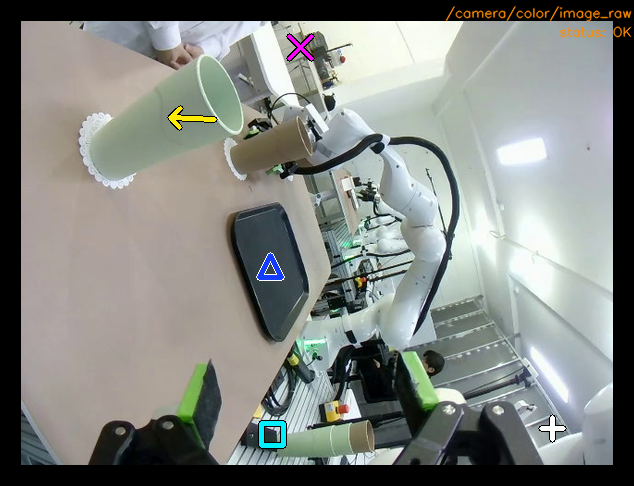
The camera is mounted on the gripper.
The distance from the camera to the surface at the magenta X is 417.7cm.
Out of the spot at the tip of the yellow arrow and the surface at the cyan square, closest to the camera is the spot at the tip of the yellow arrow.
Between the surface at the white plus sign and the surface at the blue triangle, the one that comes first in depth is the surface at the blue triangle.
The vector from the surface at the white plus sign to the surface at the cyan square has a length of 388.7cm.
